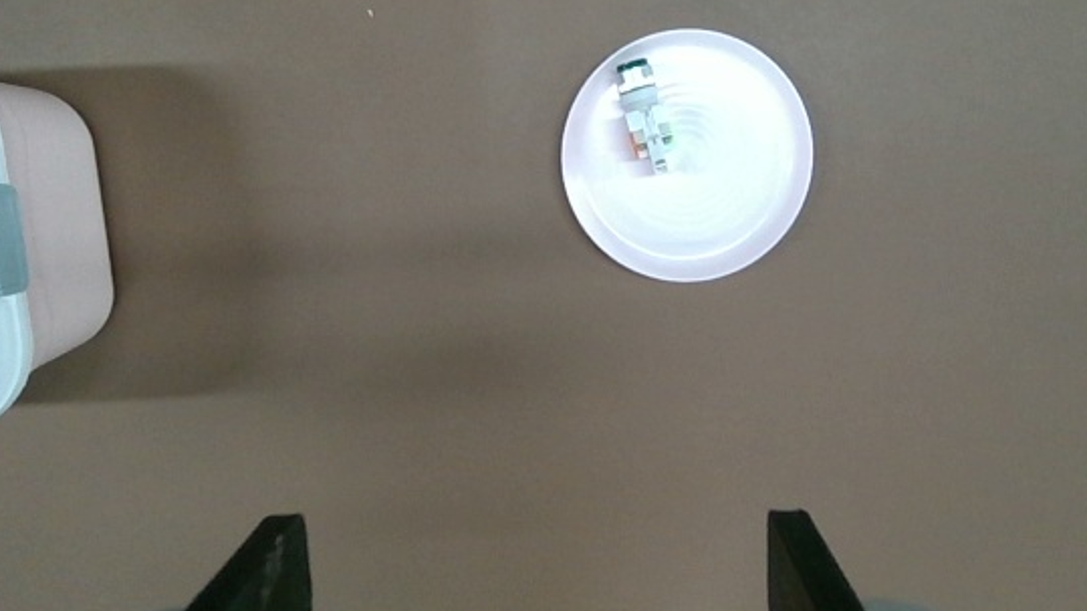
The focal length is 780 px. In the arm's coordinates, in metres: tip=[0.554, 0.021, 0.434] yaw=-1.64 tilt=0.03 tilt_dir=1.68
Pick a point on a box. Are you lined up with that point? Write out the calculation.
Box: pixel (1, 281)
Spot straight below the gripper: (588, 251)
Offset right in the picture ≈ -0.335 m
Offset up in the picture ≈ 0.007 m (measured in the arm's xy plane; from this camera angle, the point appears below the landing spot)
Picture right, in the arm's axes = (cos(yaw), sin(yaw)) = (cos(-1.64), sin(-1.64)) = (-0.069, -0.998)
Picture up, in the arm's axes = (-sin(yaw), cos(yaw)) = (0.998, -0.069)
Move = offset right * picture right + offset up * picture up = -0.335 * (-0.069, -0.998) + 0.007 * (0.998, -0.069) = (0.030, 0.334) m
Goal = tip + move = (0.554, 0.021) + (0.030, 0.334) = (0.584, 0.355) m
Distance to move = sqrt(0.030^2 + 0.334^2) = 0.335 m
Lined up (within 0.02 m)? 0.335 >= 0.02, so no
